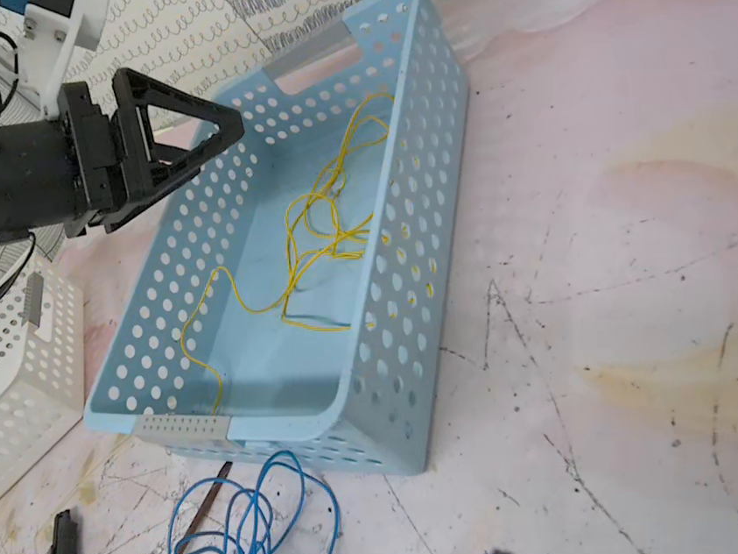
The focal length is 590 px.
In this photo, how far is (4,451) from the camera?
48.5 cm

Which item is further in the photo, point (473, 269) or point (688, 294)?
point (473, 269)

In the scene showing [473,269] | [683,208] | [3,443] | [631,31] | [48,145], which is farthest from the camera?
[3,443]

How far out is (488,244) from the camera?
0.365 metres

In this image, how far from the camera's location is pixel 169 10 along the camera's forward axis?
0.627 metres

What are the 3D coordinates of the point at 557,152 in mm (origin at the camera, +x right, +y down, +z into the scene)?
(100, -67, 373)

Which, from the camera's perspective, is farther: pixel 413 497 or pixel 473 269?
pixel 473 269

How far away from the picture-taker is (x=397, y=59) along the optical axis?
440 mm

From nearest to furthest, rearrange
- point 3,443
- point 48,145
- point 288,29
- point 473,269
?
1. point 48,145
2. point 473,269
3. point 3,443
4. point 288,29

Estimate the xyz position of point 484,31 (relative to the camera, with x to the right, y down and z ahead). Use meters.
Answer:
(0.078, -0.169, 0.466)

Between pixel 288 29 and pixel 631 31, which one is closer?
pixel 631 31

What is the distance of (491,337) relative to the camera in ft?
1.090

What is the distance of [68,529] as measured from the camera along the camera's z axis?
42.5cm

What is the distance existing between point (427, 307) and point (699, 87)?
0.168m

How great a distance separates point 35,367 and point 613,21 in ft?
1.626

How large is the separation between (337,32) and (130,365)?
268mm

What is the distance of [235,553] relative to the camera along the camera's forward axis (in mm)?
344

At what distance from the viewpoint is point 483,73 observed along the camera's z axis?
1.455 ft

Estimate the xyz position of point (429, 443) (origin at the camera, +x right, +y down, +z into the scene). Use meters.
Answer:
(0.026, 0.078, 0.319)

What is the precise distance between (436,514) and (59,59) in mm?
302

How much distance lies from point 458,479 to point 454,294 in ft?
0.323

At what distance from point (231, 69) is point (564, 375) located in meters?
0.534

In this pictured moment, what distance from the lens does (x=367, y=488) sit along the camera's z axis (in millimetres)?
323
